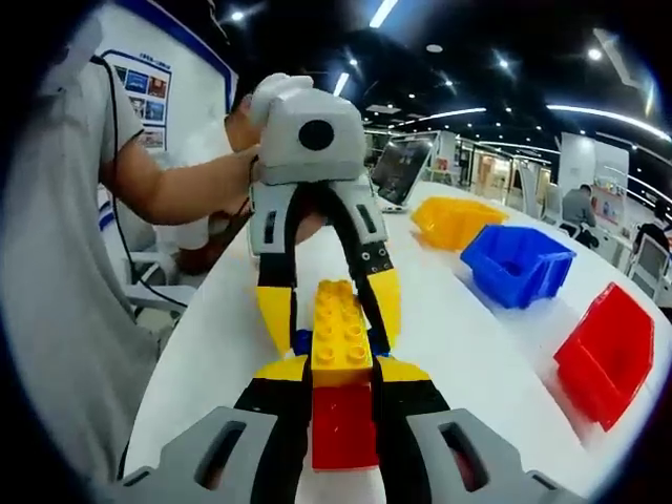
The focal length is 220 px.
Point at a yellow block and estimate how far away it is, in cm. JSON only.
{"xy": [341, 361], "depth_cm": 10.4}
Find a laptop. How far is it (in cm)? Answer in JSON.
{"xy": [406, 154], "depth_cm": 64.6}
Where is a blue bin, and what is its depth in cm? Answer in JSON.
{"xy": [519, 265], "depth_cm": 29.4}
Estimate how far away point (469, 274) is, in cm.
29.9
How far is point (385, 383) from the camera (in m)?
0.080
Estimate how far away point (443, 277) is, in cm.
29.2
